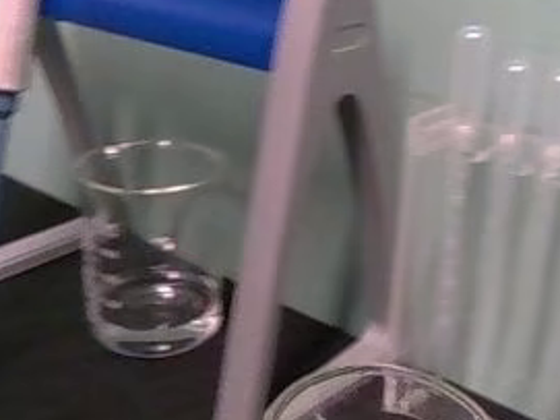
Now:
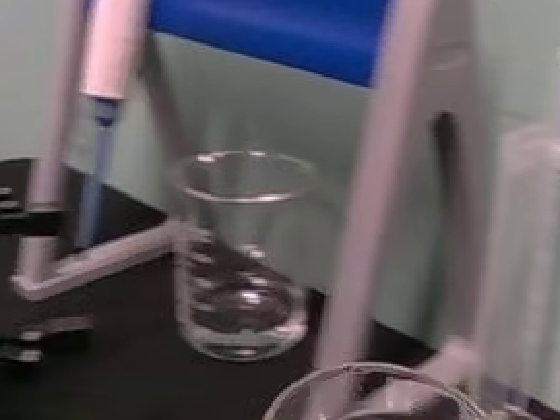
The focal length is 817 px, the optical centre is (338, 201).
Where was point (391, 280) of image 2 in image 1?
[307, 269]
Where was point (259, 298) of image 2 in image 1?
[173, 292]
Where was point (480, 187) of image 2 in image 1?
[389, 171]
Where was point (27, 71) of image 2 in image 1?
out of view
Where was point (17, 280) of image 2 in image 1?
out of view
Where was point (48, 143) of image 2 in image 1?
out of view
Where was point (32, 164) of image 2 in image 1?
out of view
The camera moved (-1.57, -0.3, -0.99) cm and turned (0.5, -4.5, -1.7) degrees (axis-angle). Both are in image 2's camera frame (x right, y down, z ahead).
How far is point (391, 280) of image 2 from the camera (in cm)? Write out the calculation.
Same point in image 1: (307, 269)
Lens distortion: small
Without the rotation = (307, 269) rotated by (-0.5, 4.5, 1.7) degrees = (369, 276)
Parallax in x = 369 - 391 = -22 px
Pixels from centre = 369 - 338 = 31 px
Depth = (focal length * move right - pixels from centre * move ahead) / parallax = (817 * (-1.57) - 31 * (-0.99)) / (-22) = (-1282.69 - (-30.69)) / (-22) = -1252 / (-22) = 56.9 cm
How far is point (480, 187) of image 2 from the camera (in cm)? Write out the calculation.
Same point in image 1: (389, 171)
Lens distortion: small
Without the rotation = (389, 171) rotated by (-0.5, 4.5, 1.7) degrees = (455, 180)
Parallax in x = 455 - 480 = -25 px
Pixels from centre = 455 - 338 = 117 px
Depth = (focal length * move right - pixels from centre * move ahead) / parallax = (817 * (-1.57) - 117 * (-0.99)) / (-25) = (-1282.69 - (-115.83)) / (-25) = -1166.86 / (-25) = 46.7 cm
